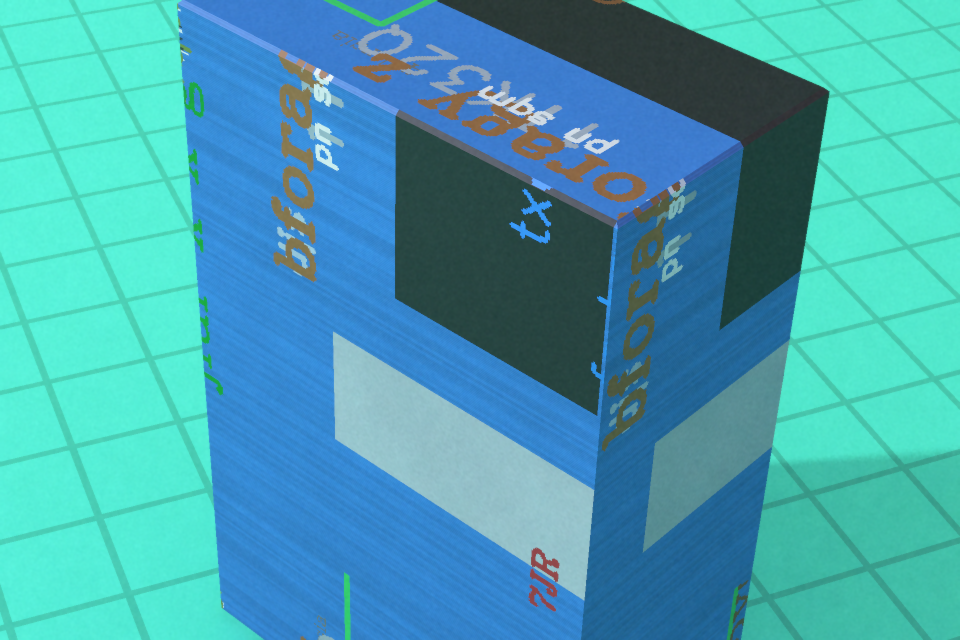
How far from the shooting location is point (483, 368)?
12.73 inches

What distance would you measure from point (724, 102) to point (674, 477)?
69mm

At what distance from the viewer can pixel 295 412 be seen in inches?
14.59

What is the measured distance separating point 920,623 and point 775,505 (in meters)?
0.05

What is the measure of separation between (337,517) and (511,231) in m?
0.10

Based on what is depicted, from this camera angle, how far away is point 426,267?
1.056 feet

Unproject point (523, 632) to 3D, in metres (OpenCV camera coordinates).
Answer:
(0.008, 0.057, 0.350)

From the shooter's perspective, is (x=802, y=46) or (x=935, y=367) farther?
(x=802, y=46)

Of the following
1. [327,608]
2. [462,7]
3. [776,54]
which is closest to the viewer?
[462,7]

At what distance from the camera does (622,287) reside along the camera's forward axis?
295mm

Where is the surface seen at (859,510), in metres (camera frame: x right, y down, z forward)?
(0.091, 0.046, 0.462)

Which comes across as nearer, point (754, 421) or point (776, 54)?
point (754, 421)

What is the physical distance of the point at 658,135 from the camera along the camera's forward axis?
306 mm

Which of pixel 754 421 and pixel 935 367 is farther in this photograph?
pixel 935 367

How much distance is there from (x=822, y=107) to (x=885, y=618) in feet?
0.51

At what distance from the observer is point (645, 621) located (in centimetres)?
35.7

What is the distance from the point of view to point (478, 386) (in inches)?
12.86

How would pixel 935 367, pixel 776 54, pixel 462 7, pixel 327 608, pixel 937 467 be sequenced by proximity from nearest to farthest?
pixel 462 7 → pixel 327 608 → pixel 937 467 → pixel 935 367 → pixel 776 54

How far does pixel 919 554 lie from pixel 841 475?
31 mm

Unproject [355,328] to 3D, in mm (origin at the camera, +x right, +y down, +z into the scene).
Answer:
(-22, 2, 344)

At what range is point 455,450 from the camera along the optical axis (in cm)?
34.0

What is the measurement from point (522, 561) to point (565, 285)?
0.209 feet

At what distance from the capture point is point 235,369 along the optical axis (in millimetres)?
379
